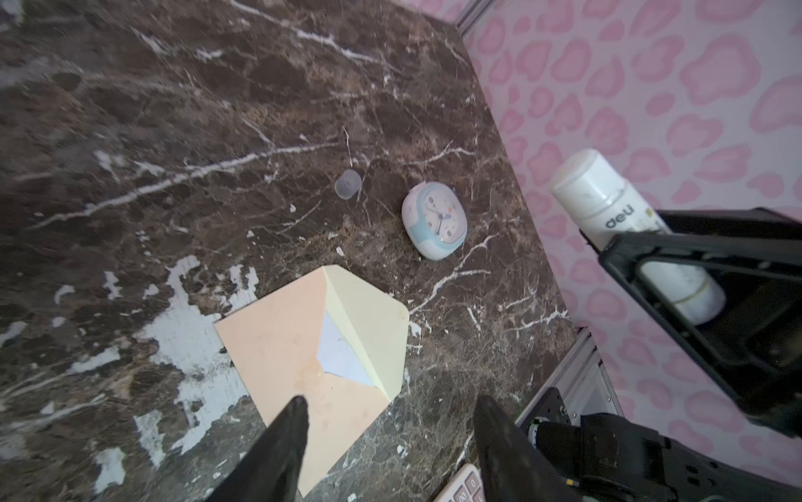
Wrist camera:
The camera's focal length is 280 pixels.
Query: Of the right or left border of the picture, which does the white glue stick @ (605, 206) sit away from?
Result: left
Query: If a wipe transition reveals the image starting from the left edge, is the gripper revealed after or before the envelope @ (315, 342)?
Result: after
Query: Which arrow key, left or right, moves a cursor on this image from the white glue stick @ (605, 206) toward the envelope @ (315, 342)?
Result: left
